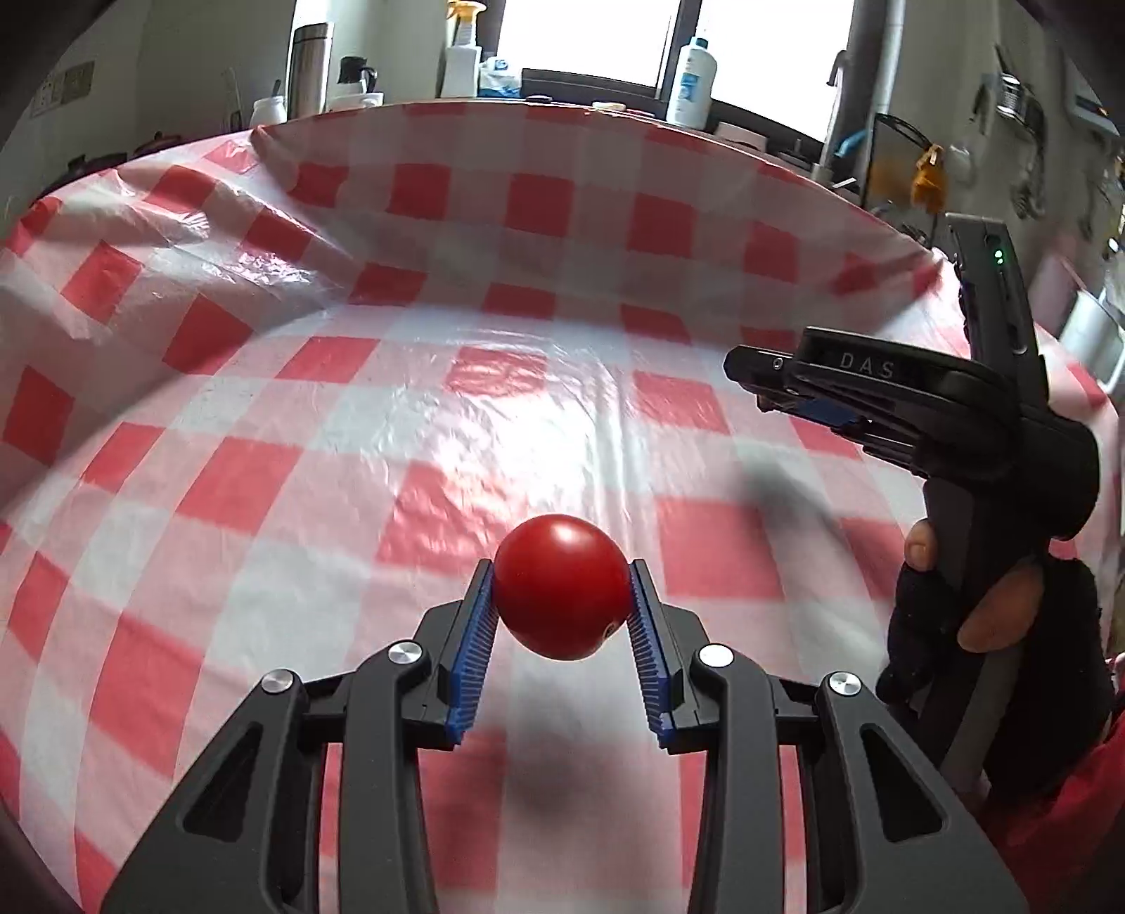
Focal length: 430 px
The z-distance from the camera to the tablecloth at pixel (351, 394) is 22 cm.
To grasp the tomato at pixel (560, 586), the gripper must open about 4 cm.
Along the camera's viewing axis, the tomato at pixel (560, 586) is 10 cm out.
